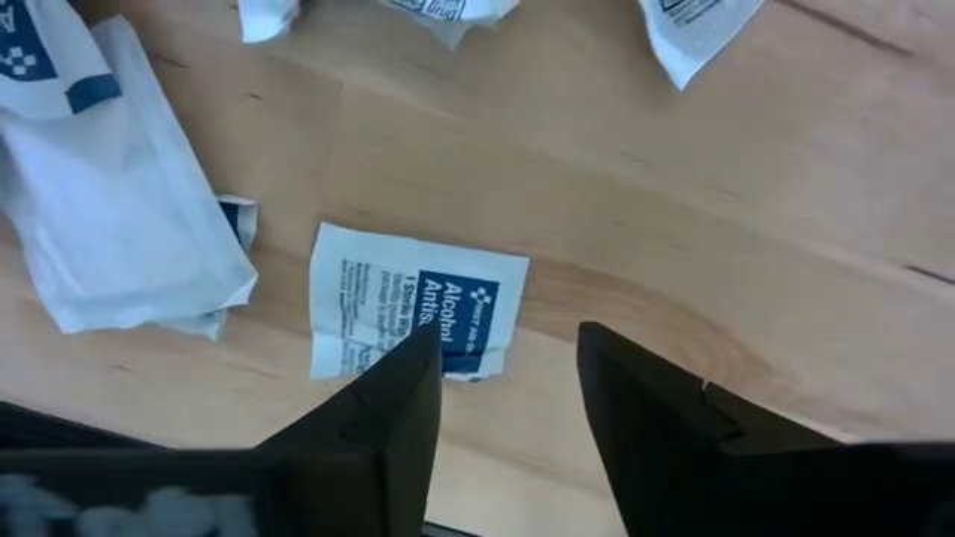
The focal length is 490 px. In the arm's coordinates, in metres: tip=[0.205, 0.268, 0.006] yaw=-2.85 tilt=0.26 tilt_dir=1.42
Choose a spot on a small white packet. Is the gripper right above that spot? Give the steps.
Small white packet: at (393, 284)
Where the gripper would land: (524, 311)
Error right in the picture ≈ -0.032 m
Error up in the picture ≈ 0.008 m
Picture right, in the arm's axes = (cos(yaw), sin(yaw)) = (cos(-2.85), sin(-2.85)) = (-0.958, -0.287)
Picture up, in the arm's axes = (-sin(yaw), cos(yaw)) = (0.287, -0.958)
Move = error right × picture right + error up × picture up = -0.032 × (-0.958, -0.287) + 0.008 × (0.287, -0.958) = (0.033, 0.002) m
New position = tip + move = (0.205, 0.268) + (0.033, 0.002) = (0.238, 0.270) m
Length of the move = √(0.033² + 0.002²) = 0.033 m
Lined up (within 0.02 m)? 0.033 ≥ 0.02, so no
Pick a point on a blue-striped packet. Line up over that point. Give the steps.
Blue-striped packet: at (57, 81)
Where the gripper would land: (524, 311)
Error right in the picture ≈ -0.086 m
Error up in the picture ≈ 0.056 m
Picture right, in the arm's axes = (cos(yaw), sin(yaw)) = (cos(-2.85), sin(-2.85)) = (-0.958, -0.287)
Picture up, in the arm's axes = (-sin(yaw), cos(yaw)) = (0.287, -0.958)
Move = error right × picture right + error up × picture up = -0.086 × (-0.958, -0.287) + 0.056 × (0.287, -0.958) = (0.098, -0.029) m
New position = tip + move = (0.205, 0.268) + (0.098, -0.029) = (0.303, 0.239) m
Length of the move = √(0.098² + (-0.029)²) = 0.102 m
Already lined up (within 0.02 m)? 0.102 ≥ 0.02, so no
